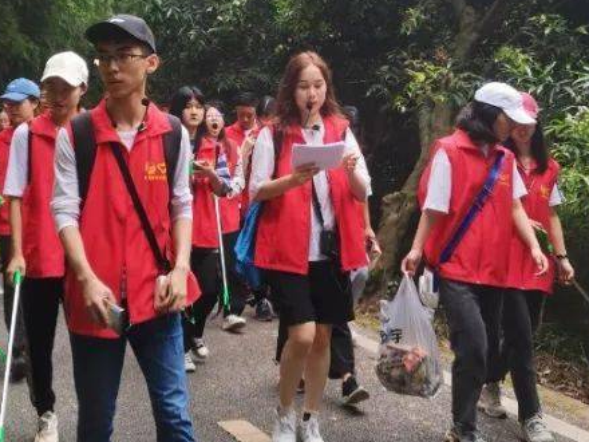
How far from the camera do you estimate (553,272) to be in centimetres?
642

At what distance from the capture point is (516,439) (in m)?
5.56

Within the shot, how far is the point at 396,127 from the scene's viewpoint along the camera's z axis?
1310 centimetres

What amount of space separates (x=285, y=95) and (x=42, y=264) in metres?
1.38

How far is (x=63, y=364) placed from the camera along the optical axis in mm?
6980

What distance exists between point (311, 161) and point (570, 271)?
70.5 inches

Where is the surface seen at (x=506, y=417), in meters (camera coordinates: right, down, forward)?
(1.10, 1.01, 5.95)

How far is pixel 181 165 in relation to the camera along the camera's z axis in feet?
12.6

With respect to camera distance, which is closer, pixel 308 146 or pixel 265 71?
pixel 308 146

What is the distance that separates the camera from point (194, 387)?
6501 mm

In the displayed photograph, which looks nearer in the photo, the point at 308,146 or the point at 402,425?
the point at 308,146

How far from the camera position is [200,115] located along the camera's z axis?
828 centimetres

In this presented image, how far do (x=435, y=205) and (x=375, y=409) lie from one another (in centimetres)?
140

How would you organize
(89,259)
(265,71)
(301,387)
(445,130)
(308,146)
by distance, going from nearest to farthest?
1. (89,259)
2. (308,146)
3. (301,387)
4. (445,130)
5. (265,71)

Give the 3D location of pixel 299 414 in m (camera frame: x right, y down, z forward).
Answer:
(0.02, 0.91, 5.39)

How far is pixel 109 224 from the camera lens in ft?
12.0

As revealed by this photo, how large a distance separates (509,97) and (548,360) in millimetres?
3230

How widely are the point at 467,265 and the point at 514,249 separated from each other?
277mm

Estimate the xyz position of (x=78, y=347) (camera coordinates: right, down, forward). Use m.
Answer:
(-0.72, 0.42, 3.74)

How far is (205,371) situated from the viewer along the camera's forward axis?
6907 mm

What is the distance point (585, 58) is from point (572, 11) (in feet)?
2.83

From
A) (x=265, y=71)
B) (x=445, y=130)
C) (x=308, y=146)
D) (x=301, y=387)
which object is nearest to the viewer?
(x=308, y=146)

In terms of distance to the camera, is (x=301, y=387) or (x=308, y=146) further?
(x=301, y=387)
